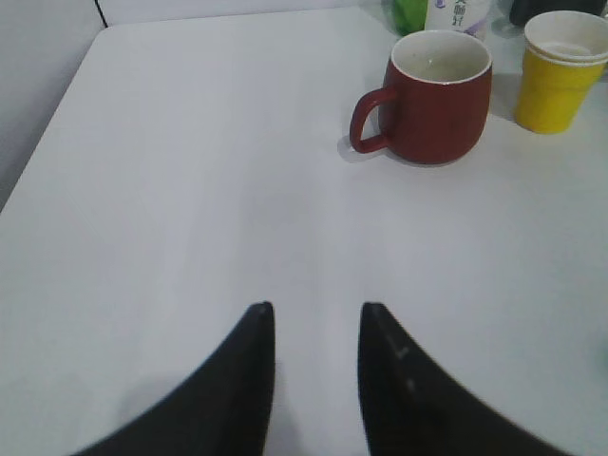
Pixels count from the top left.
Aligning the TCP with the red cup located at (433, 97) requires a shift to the right.
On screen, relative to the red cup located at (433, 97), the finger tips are lower.
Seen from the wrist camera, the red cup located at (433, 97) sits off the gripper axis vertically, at 2.7 centimetres up.
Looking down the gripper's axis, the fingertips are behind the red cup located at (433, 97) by 25.6 centimetres.
